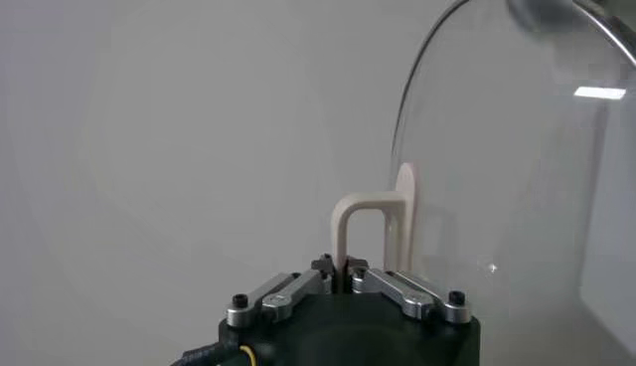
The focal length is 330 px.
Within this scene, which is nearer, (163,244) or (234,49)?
(234,49)

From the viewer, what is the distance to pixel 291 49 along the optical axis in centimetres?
55.7

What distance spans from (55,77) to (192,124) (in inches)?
12.33

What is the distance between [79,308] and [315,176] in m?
0.762

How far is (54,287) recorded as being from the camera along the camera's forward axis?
853 millimetres

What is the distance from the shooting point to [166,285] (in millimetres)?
781

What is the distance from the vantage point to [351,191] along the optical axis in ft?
2.031

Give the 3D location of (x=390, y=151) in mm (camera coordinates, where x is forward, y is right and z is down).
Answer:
(580, 122, -61)

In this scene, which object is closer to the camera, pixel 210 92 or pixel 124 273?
pixel 210 92

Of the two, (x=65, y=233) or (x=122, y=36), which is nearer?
(x=122, y=36)

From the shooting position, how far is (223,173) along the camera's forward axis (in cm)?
66.3

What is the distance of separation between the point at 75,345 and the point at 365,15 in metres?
1.118

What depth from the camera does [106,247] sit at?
0.782 metres

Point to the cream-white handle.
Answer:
[368, 201]

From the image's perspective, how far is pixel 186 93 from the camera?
0.623 m

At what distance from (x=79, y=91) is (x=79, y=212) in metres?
0.283

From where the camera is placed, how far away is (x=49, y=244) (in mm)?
811

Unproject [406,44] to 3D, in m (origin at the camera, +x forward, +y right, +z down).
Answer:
(0.519, 0.137, -0.226)
